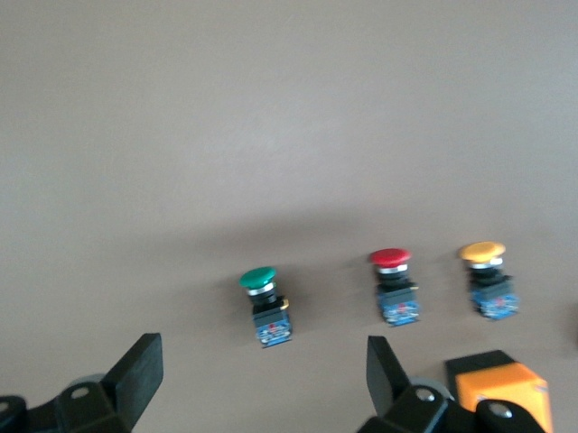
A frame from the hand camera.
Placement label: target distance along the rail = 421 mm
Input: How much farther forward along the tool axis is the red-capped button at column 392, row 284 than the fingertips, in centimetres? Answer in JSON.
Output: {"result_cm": 20.4}
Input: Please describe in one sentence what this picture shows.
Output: Three push buttons with green, red and yellow caps lie on a plain grey surface, with an orange and black object and dark gripper fingers at the lower edge.
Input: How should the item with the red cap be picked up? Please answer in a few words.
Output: Gently, by the sides of its body.
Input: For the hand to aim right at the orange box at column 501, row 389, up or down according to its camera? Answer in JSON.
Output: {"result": "down"}
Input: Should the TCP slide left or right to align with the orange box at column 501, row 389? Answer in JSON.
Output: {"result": "right"}
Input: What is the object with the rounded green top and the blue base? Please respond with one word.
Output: Button
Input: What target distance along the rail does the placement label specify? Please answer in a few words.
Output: 421 mm
